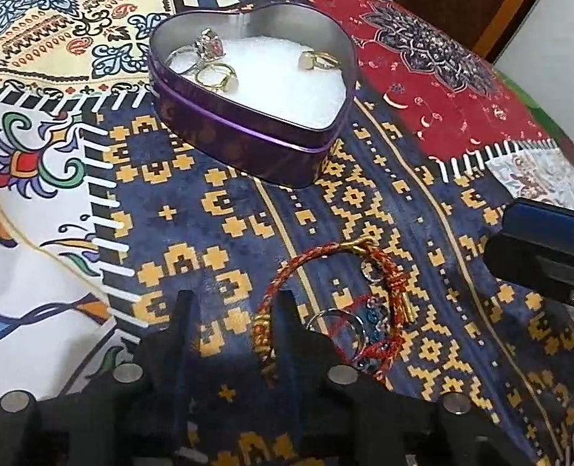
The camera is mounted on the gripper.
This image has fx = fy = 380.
The point at (267, 166) appears at a camera distance of 15 cm.
The estimated distance from the point at (86, 179) to the point at (267, 166) is 8 cm.
The point at (550, 122) sits 27 cm from the camera.
The point at (86, 179) appears at a camera distance of 14 cm.
Along the camera's viewing axis, the point at (477, 26) is 138 cm out.
The distance between the lens and the point at (302, 79) is 17 cm.
Going straight from the point at (302, 79) to the point at (477, 26) covers 172 cm.
